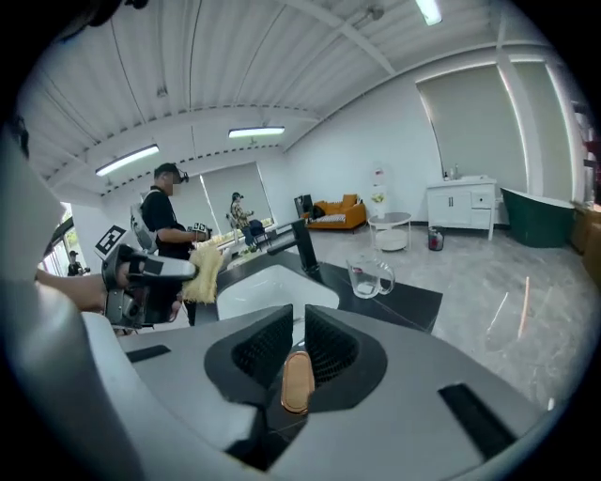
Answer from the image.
Looking at this photo, would you say point column 312, row 215 is nearer to the camera than point column 412, row 179?
Answer: nope
Report the depth value at point column 266, row 197. [meters] Just the number.
Answer: 4.37
Depth to point column 384, row 249, please. [meters] Just the number.
Answer: 1.80
